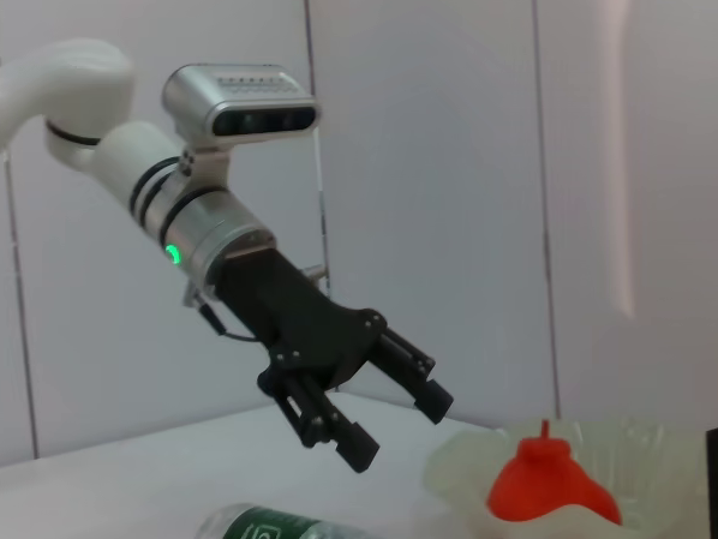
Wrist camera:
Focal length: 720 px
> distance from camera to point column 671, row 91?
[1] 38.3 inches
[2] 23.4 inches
2
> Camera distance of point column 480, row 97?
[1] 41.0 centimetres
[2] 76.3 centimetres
2
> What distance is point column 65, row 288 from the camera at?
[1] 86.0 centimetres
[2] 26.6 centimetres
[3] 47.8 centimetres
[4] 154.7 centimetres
1
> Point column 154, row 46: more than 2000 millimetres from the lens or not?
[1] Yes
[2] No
2
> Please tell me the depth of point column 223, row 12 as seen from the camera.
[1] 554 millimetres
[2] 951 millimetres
2
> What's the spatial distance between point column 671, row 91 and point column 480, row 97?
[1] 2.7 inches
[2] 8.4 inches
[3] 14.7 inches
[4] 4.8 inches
2
